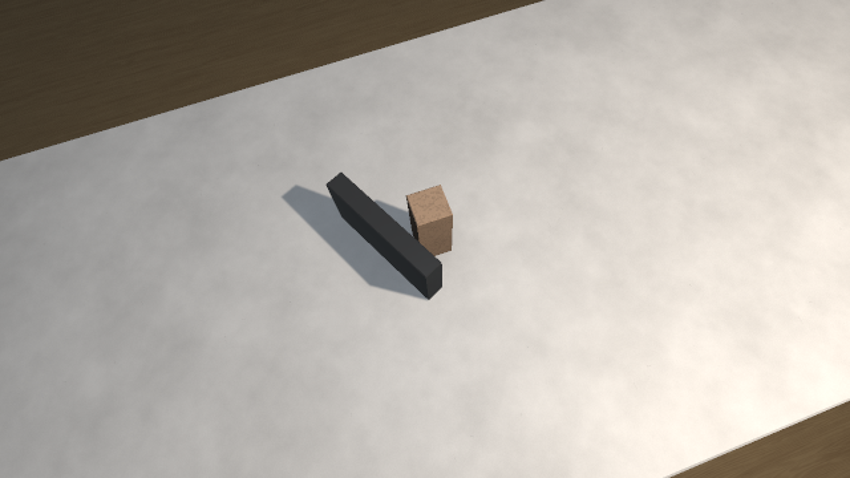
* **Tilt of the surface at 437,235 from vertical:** 0 deg
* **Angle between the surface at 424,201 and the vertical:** 90 deg
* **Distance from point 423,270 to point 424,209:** 2 inches
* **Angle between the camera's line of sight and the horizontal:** 66 deg
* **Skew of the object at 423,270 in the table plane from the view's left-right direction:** 45 deg
